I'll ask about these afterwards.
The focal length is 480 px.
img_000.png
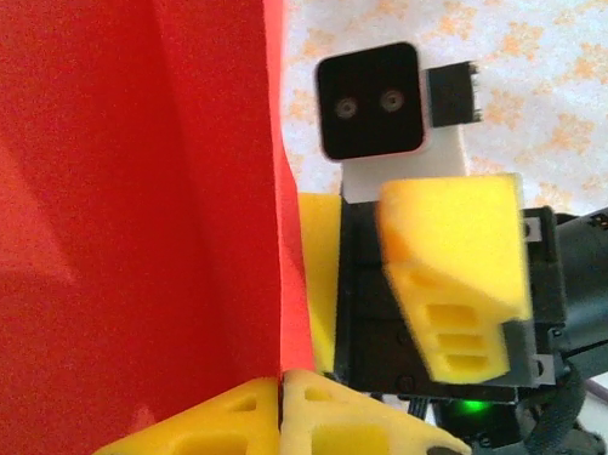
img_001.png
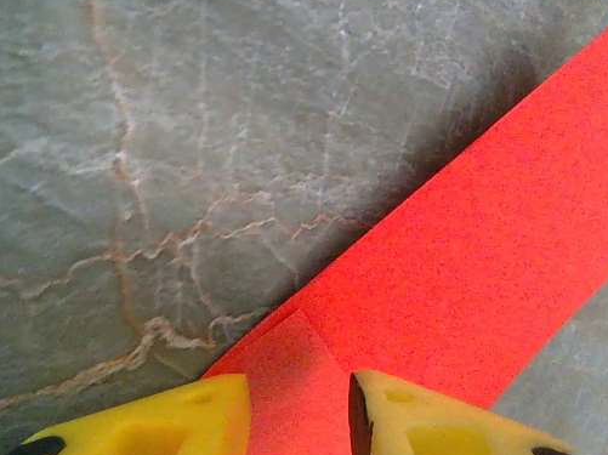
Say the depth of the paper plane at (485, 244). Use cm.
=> 12.7
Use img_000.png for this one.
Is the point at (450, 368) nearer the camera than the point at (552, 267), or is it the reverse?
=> point at (450, 368)
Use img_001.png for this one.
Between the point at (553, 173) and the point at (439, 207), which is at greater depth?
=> point at (553, 173)
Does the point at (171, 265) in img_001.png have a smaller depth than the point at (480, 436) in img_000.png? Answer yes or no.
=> yes
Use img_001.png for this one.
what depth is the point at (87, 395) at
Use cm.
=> 7.4
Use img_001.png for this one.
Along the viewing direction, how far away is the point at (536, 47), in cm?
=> 12.2
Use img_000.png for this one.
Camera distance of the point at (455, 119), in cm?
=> 17.5
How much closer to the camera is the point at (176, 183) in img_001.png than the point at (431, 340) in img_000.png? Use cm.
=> 4.2
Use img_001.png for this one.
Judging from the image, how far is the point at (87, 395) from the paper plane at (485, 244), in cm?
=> 9.9
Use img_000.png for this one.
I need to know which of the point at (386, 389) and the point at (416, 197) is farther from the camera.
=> point at (386, 389)
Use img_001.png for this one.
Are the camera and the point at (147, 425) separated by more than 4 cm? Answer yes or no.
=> yes
